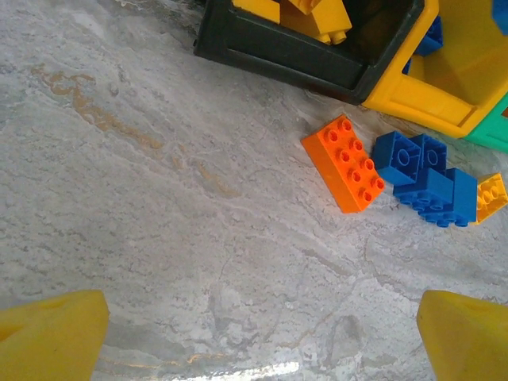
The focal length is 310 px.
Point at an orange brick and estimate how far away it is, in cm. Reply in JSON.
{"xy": [336, 151], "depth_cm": 21.2}
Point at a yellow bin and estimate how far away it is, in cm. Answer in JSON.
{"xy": [457, 83], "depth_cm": 27.1}
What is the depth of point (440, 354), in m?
0.083
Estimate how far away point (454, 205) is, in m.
0.245
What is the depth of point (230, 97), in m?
0.202
